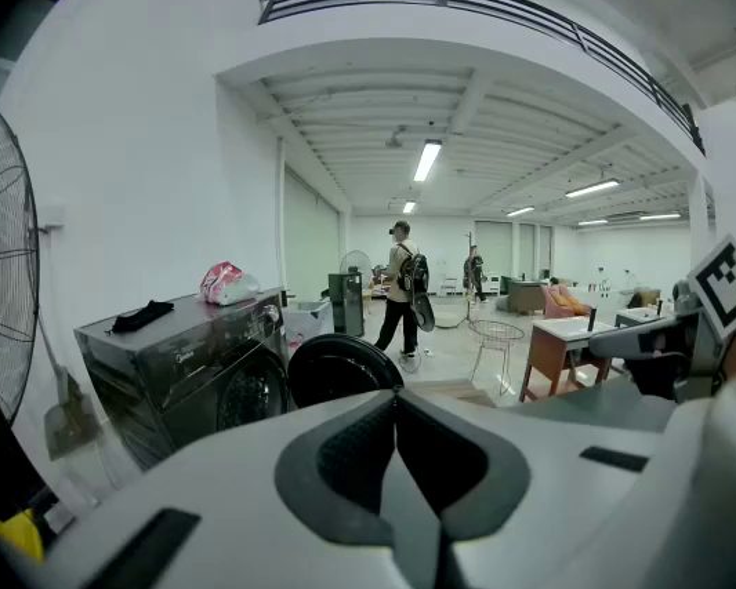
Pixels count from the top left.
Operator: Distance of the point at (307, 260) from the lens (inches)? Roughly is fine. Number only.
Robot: 132
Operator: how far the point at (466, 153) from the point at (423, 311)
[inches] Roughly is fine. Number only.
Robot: 99
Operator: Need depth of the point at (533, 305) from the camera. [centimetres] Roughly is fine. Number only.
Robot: 370
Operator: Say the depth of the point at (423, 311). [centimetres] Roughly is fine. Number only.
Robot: 229
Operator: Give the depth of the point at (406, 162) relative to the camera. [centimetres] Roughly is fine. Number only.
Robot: 307
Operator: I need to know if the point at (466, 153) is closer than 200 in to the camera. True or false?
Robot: True
